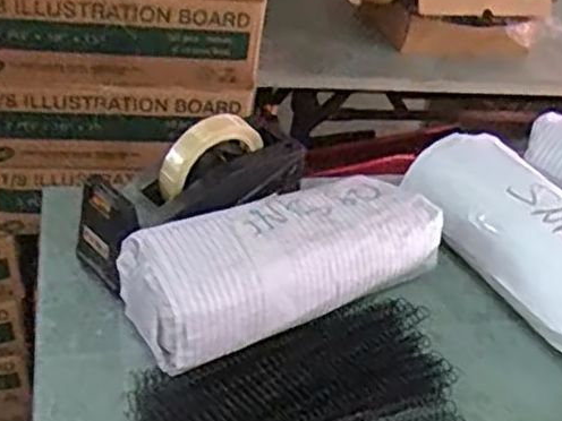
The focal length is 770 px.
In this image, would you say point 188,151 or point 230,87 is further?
point 230,87

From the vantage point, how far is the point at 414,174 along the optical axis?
2.629ft

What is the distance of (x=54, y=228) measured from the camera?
0.733 metres

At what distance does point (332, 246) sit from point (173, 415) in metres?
0.184

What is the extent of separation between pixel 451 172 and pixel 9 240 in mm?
836

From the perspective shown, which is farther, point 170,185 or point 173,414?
point 170,185

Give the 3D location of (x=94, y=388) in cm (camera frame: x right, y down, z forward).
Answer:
(-14.1, 13.5, 57.8)

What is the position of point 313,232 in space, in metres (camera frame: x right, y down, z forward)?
(0.026, 0.018, 0.628)

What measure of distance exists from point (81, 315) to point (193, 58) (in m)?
0.612

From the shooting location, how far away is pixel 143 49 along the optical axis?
1.169m

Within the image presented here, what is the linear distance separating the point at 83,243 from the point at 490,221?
14.77 inches

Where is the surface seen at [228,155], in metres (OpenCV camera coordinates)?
(-0.049, -0.050, 0.719)

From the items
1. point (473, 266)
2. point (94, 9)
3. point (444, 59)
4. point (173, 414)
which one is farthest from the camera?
point (444, 59)

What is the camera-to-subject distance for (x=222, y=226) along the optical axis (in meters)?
0.623

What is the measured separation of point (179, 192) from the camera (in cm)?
68.8

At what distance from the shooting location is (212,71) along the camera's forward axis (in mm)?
1203

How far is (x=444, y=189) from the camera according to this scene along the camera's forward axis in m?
0.764

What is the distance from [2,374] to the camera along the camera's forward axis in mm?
1533

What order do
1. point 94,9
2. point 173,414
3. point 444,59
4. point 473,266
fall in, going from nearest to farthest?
point 173,414 < point 473,266 < point 94,9 < point 444,59

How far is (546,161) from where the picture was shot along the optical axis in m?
0.828

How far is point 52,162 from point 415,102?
2.505 feet

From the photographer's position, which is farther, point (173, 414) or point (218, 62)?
point (218, 62)

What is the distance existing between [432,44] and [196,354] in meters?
1.054
